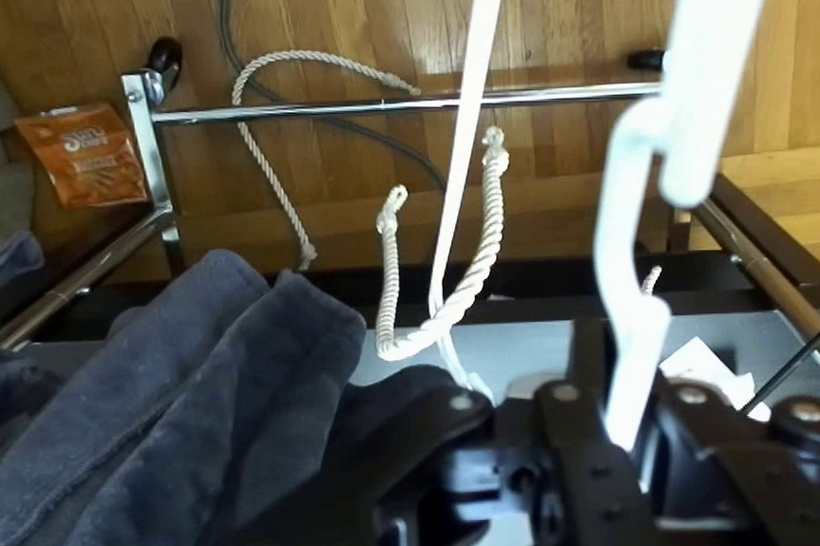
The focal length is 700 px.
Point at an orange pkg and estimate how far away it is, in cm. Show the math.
Location: (76, 136)
Endpoints: (69, 108), (93, 205)
Size in pixels = √((93 - 69)² + (205 - 108)²) = 100 px
Physical size ≈ 14.7 cm
Distance from the camera = focal length × physical size / size in pixels = 700 × 14.7 / 100 = 102.9 cm
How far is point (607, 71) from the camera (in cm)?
98.5
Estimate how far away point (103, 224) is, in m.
1.010
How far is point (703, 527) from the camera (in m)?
0.097
